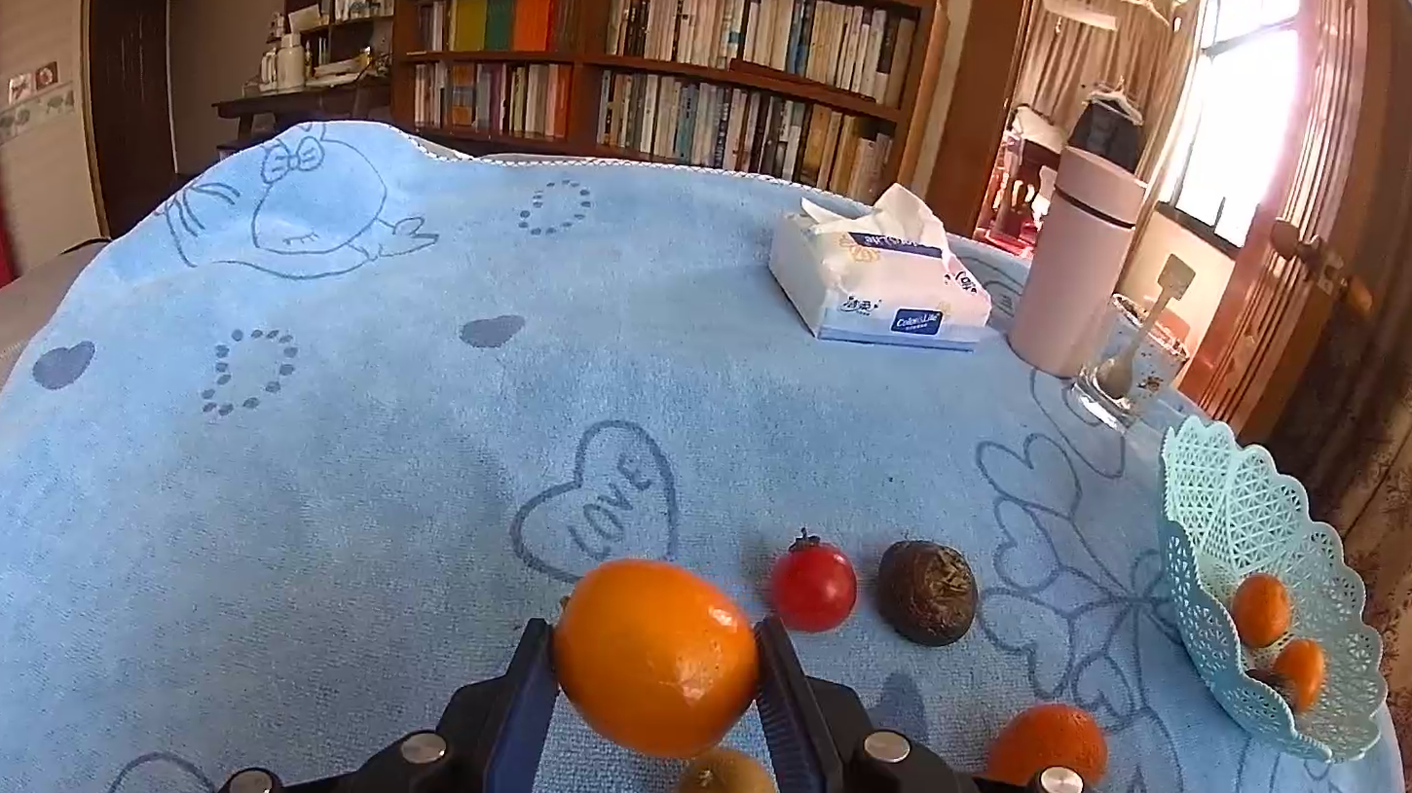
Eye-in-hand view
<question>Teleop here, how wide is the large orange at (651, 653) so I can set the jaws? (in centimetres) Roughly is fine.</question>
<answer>To grasp the large orange at (651, 653), the gripper must open about 4 cm.</answer>
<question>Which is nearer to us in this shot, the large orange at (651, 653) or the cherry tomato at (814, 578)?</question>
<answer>Between the cherry tomato at (814, 578) and the large orange at (651, 653), the nearer to the camera turns out to be the large orange.</answer>
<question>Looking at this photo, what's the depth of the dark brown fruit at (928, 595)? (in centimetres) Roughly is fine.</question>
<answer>The estimated depth of the dark brown fruit at (928, 595) from the camera is 18 cm.</answer>
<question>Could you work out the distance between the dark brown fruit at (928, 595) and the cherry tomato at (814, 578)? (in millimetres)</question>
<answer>Taking depth into account, the dark brown fruit at (928, 595) and the cherry tomato at (814, 578) are 43 mm apart.</answer>
